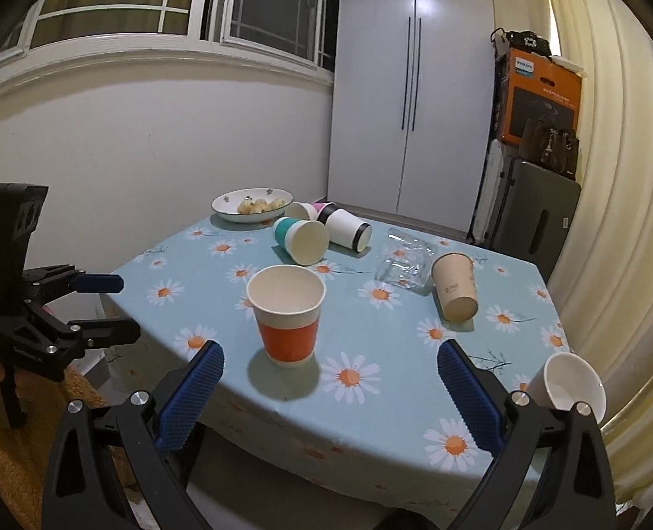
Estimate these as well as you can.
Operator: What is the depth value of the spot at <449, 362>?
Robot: 9.6 centimetres.
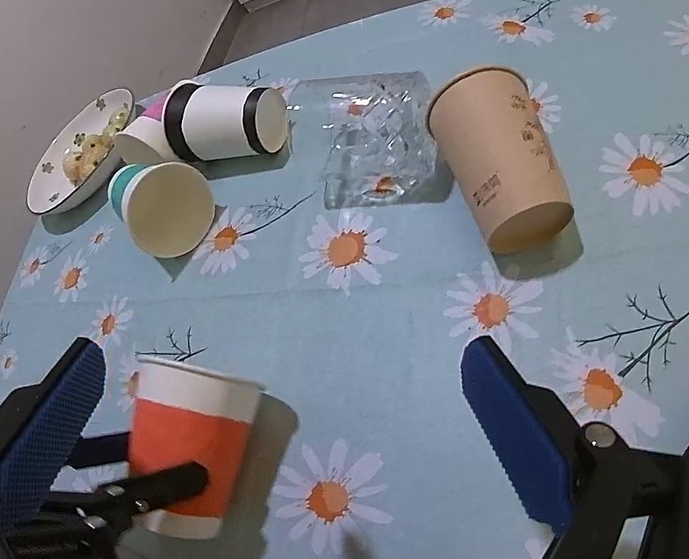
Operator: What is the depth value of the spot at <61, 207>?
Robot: 43.5 centimetres.
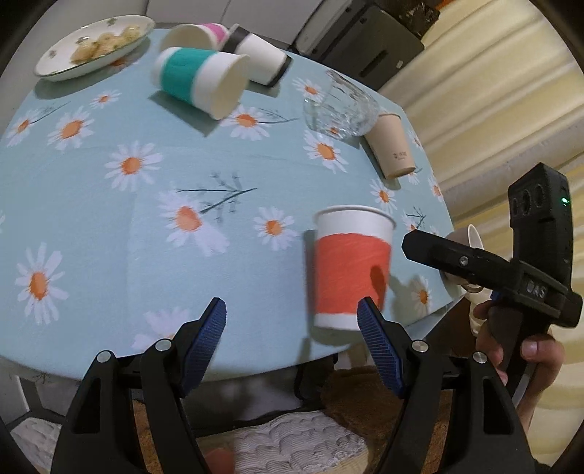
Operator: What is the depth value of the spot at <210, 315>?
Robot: 9.7 centimetres.
